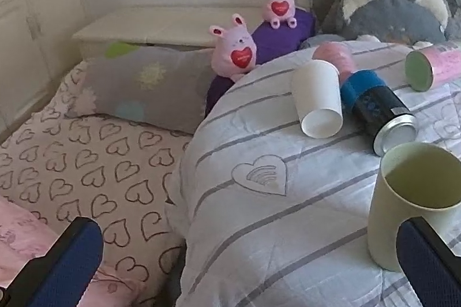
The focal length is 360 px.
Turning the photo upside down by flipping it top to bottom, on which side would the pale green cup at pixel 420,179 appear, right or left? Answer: right
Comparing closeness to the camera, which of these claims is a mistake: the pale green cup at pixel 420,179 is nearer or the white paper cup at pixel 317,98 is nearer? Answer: the white paper cup is nearer
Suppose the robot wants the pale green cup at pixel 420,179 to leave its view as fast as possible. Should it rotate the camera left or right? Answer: left
